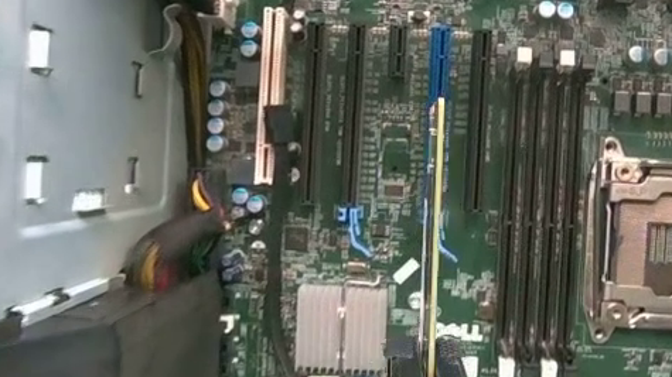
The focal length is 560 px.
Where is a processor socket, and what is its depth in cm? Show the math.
Pixel: (664, 218)
Opposite edges: (660, 329), (665, 161)
Span in the image = √((665 − 660)² + (329 − 161)²) = 168 px
Actual span ≈ 8.3 cm
Distance = focal length × actual span / span in the image = 560 × 8.3 / 168 = 27.7 cm
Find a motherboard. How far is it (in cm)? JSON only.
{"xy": [641, 267], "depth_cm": 27.5}
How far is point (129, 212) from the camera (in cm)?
22.1
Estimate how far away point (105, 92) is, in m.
0.199
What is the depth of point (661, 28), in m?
0.277
